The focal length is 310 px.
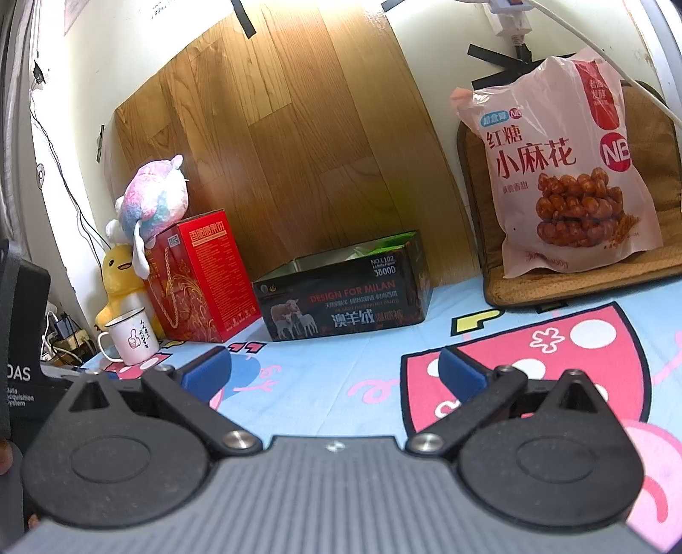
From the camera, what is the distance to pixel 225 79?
45.2cm

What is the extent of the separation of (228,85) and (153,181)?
0.684ft

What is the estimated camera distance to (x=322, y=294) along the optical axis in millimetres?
359

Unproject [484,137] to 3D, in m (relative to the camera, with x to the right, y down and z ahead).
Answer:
(0.174, -0.156, 0.310)

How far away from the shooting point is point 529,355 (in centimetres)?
20.0

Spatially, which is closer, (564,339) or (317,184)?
(564,339)

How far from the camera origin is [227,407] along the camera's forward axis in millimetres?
279

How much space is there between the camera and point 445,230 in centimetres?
42.2

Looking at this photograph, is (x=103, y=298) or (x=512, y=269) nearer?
(x=512, y=269)

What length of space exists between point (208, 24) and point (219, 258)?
0.452 m

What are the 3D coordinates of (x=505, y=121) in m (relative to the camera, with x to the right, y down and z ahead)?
(0.193, -0.170, 0.287)

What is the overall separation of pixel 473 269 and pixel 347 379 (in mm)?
254

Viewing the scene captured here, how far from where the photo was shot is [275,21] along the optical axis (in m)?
0.387

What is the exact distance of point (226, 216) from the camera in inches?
21.69

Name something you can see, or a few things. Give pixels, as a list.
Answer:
- brown cushion (657, 141)

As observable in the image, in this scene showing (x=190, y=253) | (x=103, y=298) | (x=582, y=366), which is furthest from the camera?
(x=103, y=298)

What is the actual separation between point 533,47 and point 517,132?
0.169 meters

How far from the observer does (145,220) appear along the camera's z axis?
455 millimetres
